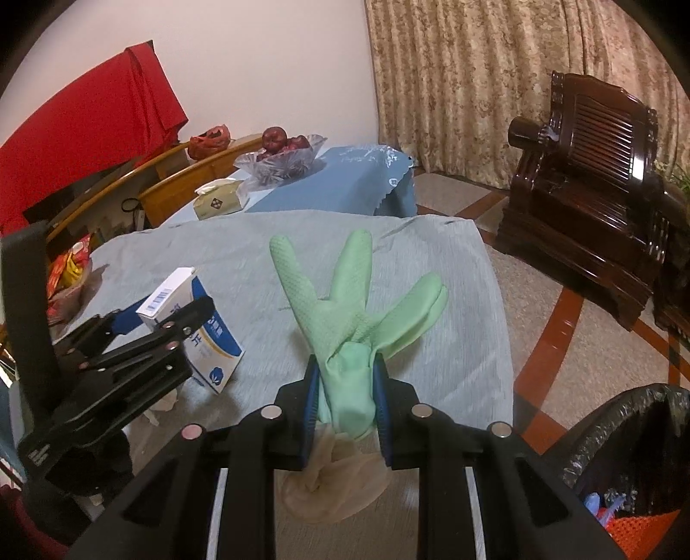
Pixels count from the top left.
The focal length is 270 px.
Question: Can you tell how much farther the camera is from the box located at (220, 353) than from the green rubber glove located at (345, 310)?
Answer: approximately 3.0 inches

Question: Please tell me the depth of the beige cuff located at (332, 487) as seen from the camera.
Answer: approximately 3.2 inches

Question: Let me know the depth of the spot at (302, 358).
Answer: approximately 9.2 inches

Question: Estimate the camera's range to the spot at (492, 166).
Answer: approximately 62.6 inches

